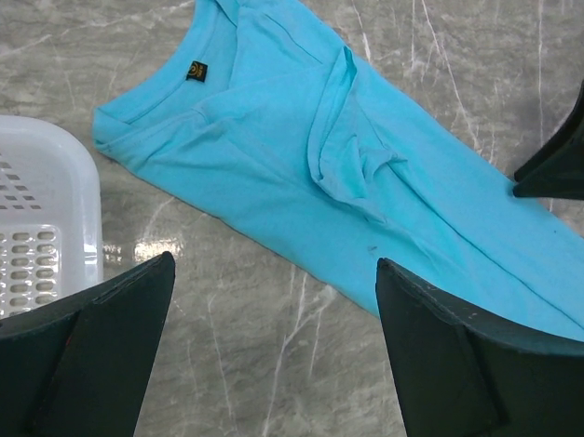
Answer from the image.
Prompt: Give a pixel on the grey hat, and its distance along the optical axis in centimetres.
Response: Grey hat not found

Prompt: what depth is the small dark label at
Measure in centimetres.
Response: Approximately 32.9 cm

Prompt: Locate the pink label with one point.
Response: Not in this picture

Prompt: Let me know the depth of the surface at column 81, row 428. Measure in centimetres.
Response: Approximately 8.5 cm

